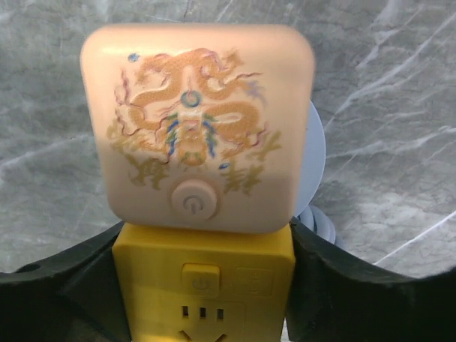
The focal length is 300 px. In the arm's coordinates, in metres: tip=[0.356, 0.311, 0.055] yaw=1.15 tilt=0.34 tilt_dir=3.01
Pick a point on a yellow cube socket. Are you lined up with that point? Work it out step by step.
Yellow cube socket: at (204, 297)
Where the gripper would land: (211, 215)
Error right in the image: about 0.005 m (as if seen from straight overhead; perspective puts the point's pixel left of the landing spot)
Error up in the image: about 0.006 m (as if seen from straight overhead; perspective puts the point's pixel below the landing spot)
Image right, in the arm's axes = (cos(yaw), sin(yaw)) = (cos(1.15), sin(1.15)) = (0.408, 0.913)
Image up, in the arm's axes = (-sin(yaw), cos(yaw)) = (-0.913, 0.408)
Move = error right * image right + error up * image up = 0.005 * (0.408, 0.913) + 0.006 * (-0.913, 0.408) = (-0.003, 0.007) m
Target = tip + move = (0.356, 0.311) + (-0.003, 0.007) = (0.353, 0.318) m
Distance to move = sqrt((-0.003)^2 + 0.007^2) = 0.008 m
Lined up (within 0.02 m)? 0.008 < 0.02, so yes
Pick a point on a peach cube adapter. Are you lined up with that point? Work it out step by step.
Peach cube adapter: at (197, 124)
Where the gripper would land: (211, 215)
Error right in the image: about 0.005 m (as if seen from straight overhead; perspective puts the point's pixel left of the landing spot)
Error up in the image: about 0.066 m
Image right, in the arm's axes = (cos(yaw), sin(yaw)) = (cos(1.15), sin(1.15)) = (0.408, 0.913)
Image up, in the arm's axes = (-sin(yaw), cos(yaw)) = (-0.913, 0.408)
Move = error right * image right + error up * image up = 0.005 * (0.408, 0.913) + 0.066 * (-0.913, 0.408) = (-0.058, 0.031) m
Target = tip + move = (0.356, 0.311) + (-0.058, 0.031) = (0.298, 0.342) m
Distance to move = sqrt((-0.058)^2 + 0.031^2) = 0.066 m
Lined up (within 0.02 m)? 0.066 >= 0.02, so no
